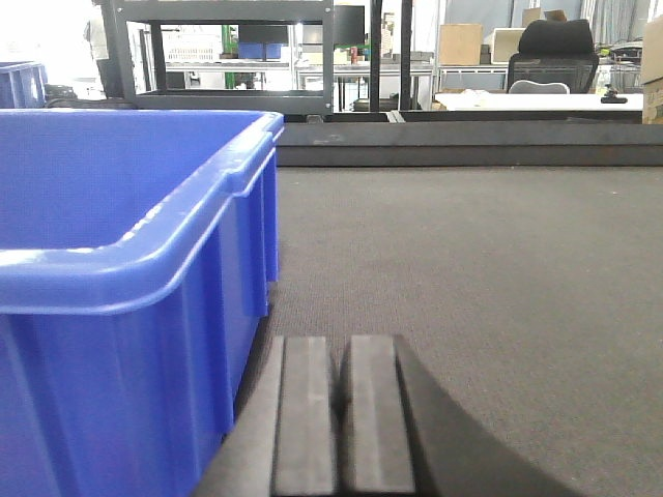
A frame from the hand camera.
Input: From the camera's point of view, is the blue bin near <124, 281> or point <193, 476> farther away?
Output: point <193, 476>
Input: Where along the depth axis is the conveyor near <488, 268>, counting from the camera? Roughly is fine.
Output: 56 centimetres
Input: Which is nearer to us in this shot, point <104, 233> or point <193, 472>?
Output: point <193, 472>
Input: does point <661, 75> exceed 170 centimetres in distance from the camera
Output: no
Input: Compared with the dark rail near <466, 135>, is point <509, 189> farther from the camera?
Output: no
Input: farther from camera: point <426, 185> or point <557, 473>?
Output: point <426, 185>
